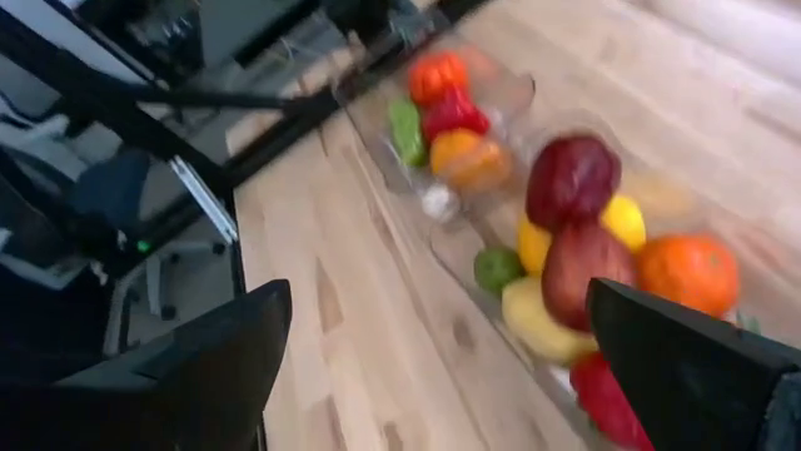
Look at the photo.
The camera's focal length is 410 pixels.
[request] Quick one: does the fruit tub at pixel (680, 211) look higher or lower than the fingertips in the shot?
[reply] The fruit tub at pixel (680, 211) is higher in the shot.
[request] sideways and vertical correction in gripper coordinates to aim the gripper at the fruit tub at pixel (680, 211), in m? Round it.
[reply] Go 0.23 m right and 0.06 m down.
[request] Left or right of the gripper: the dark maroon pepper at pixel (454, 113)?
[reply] Right, I think.
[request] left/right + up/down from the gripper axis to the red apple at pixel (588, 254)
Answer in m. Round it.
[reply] Go 0.11 m right and 0.05 m down.
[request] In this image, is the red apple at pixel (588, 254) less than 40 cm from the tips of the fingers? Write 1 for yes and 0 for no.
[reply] 1
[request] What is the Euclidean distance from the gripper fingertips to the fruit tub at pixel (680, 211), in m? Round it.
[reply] 0.34 m.
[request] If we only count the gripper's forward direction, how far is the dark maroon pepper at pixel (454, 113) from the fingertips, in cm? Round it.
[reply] Around 38 cm forward.
